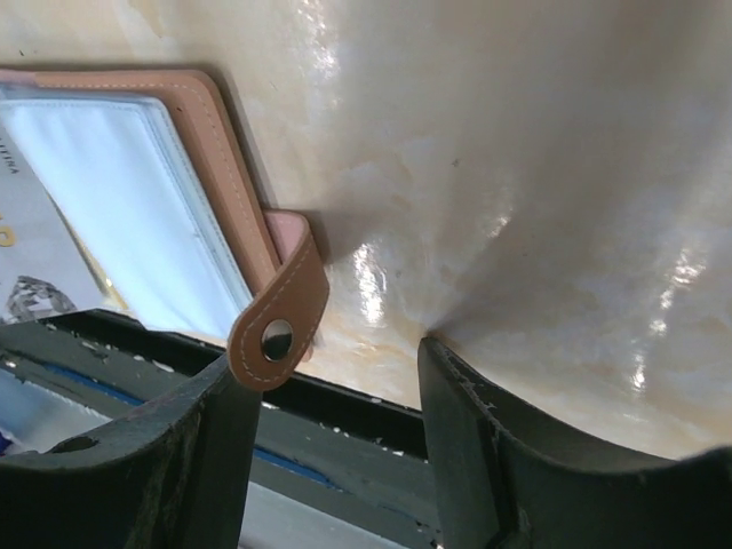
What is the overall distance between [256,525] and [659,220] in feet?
1.41

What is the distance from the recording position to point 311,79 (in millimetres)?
102

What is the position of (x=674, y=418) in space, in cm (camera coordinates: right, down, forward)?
(7.9, 3.7, 12.8)

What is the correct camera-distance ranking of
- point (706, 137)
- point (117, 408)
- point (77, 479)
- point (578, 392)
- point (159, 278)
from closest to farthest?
point (77, 479), point (706, 137), point (578, 392), point (159, 278), point (117, 408)

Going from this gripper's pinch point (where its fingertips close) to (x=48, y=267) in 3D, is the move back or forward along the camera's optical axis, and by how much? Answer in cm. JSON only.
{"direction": "forward", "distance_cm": 2.9}

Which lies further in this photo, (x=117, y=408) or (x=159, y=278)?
(x=117, y=408)

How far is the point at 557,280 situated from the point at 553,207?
0.066 ft

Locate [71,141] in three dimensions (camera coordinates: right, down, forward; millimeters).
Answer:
(-80, -36, 131)

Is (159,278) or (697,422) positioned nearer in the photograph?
(697,422)

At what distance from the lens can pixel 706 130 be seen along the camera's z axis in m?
0.08

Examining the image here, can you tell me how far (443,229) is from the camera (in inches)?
4.54

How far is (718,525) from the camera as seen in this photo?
33 mm

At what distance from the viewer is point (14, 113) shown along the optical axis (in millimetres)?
130

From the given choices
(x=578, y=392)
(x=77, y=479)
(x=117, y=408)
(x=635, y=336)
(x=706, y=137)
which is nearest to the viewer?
(x=77, y=479)

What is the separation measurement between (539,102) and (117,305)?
0.586 ft

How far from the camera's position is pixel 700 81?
74 mm

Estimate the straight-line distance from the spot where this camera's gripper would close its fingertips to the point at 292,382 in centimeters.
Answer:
9.2

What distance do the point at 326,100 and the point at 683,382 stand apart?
105mm

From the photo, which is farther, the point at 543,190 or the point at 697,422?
the point at 697,422

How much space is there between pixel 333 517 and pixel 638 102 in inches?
11.86

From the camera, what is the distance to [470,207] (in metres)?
0.11

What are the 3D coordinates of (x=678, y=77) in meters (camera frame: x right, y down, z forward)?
(0.047, -0.030, 0.075)

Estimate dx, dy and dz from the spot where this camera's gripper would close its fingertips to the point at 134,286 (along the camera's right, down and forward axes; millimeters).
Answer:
(-75, -17, 26)

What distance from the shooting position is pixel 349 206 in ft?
0.40

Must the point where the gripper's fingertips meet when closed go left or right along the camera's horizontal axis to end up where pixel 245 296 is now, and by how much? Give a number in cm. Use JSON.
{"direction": "left", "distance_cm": 3.0}

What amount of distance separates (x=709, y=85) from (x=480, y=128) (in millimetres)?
36

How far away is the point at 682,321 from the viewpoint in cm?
10.6
